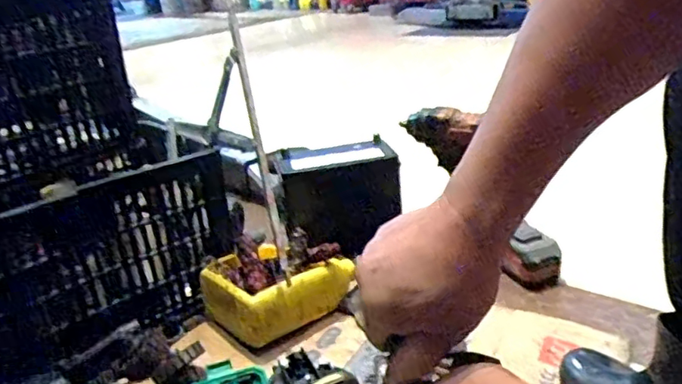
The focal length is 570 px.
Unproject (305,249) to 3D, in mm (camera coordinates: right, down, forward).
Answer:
(-60, 97, 956)

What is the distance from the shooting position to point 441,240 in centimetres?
32.7

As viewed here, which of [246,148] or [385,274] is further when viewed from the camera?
[246,148]

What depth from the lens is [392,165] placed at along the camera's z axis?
1.132 metres

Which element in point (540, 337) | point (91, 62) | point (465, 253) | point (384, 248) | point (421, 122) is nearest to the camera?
point (465, 253)

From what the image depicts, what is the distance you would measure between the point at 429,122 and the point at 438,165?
9.3 cm

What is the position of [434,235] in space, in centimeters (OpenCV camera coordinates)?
(5.4, 2.5, 33.3)

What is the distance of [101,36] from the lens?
0.962 m

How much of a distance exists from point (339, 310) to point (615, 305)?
459 millimetres

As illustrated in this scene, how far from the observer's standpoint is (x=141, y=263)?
3.180 ft

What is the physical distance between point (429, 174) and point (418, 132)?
8.6 cm

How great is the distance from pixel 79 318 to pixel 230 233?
1.000 ft

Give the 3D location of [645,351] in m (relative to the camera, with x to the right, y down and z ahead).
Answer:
(0.450, 0.235, 0.845)

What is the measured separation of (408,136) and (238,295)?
0.460 meters

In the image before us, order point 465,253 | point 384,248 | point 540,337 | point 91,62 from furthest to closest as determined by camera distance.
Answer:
point 91,62, point 540,337, point 384,248, point 465,253

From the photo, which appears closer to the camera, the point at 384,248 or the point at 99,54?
the point at 384,248

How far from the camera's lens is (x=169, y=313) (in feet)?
3.260

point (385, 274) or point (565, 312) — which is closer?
point (385, 274)

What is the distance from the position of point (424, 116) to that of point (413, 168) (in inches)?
4.39

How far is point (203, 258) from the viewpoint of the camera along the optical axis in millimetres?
1049

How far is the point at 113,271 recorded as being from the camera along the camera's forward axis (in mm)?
935

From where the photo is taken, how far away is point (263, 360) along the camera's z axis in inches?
34.55

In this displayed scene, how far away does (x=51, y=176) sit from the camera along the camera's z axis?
0.954 metres
